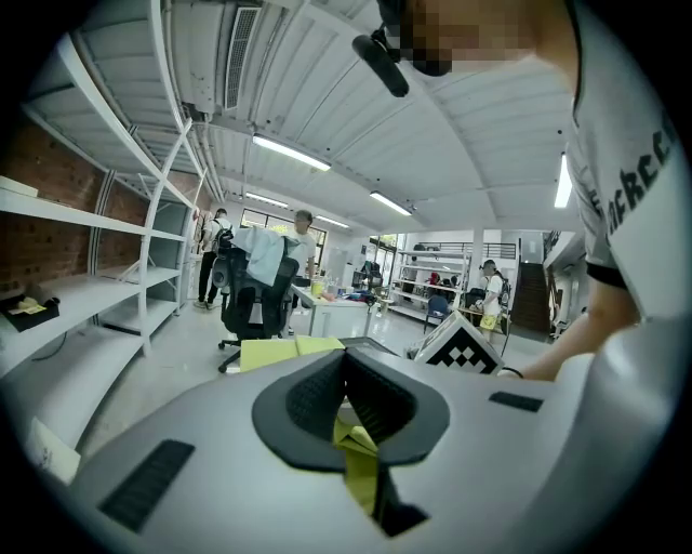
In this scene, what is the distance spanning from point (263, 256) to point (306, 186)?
3.349 m

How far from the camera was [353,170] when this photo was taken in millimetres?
2748

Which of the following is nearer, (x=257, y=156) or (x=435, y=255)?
(x=257, y=156)

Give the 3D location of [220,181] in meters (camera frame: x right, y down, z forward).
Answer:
(-3.260, -2.403, 3.372)

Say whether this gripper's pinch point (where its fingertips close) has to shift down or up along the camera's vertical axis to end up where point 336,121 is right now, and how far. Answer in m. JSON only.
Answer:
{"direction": "up", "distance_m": 1.993}

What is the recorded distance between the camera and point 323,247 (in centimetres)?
533.2

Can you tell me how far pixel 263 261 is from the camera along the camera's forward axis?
0.959 meters

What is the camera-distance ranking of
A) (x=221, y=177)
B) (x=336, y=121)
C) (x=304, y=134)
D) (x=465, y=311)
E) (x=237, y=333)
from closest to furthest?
(x=237, y=333)
(x=336, y=121)
(x=304, y=134)
(x=465, y=311)
(x=221, y=177)

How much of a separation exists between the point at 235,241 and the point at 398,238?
179.89 inches

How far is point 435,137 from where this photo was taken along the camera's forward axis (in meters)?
1.563

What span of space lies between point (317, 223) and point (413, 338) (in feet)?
13.891

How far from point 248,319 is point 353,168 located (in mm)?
2900

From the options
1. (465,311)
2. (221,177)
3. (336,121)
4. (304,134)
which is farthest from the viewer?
(221,177)

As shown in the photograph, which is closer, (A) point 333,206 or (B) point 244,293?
(B) point 244,293

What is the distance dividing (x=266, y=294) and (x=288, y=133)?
238.8 cm

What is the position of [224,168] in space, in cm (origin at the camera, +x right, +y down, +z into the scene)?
(-278.4, -243.1, 292.7)

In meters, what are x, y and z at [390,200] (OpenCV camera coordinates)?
(0.924, -1.397, 2.976)

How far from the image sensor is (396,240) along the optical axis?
4.756 meters

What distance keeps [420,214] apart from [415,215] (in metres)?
0.146

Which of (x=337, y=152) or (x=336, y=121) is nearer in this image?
(x=336, y=121)

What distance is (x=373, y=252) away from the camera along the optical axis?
494.7 centimetres

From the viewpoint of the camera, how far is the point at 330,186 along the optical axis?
346.8 centimetres

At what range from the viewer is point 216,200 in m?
3.879

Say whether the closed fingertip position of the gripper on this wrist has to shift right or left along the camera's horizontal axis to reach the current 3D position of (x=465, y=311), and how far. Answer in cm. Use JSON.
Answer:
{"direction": "right", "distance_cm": 197.3}

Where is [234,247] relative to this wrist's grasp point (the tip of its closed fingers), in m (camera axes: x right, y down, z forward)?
(-0.737, -0.219, 0.855)

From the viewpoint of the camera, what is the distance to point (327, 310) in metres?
1.048

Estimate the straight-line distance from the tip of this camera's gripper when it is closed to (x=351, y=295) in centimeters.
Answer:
115.7
